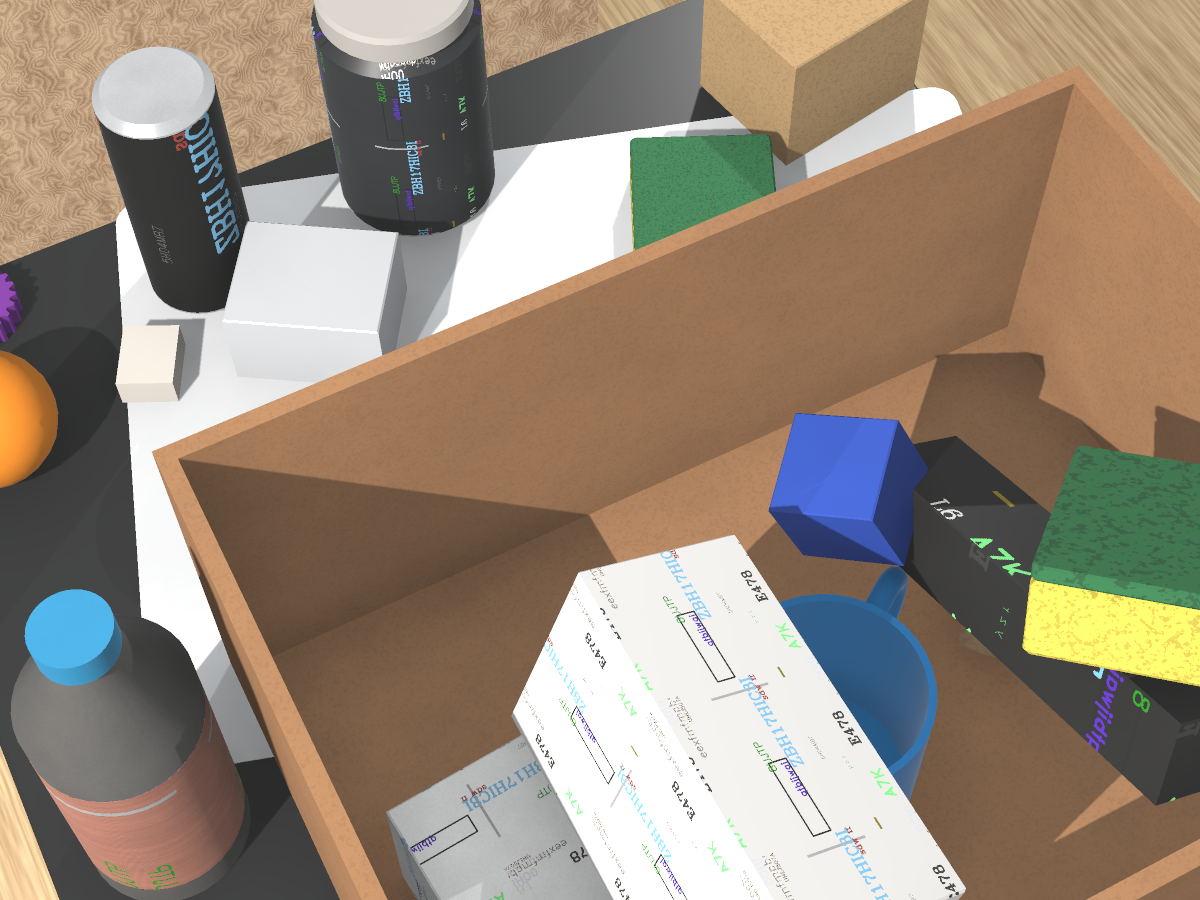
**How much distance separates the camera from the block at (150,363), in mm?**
929 mm

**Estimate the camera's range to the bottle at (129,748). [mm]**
701 mm

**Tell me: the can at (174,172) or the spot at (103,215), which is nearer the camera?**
The can at (174,172)

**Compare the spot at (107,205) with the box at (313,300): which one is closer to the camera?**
The box at (313,300)

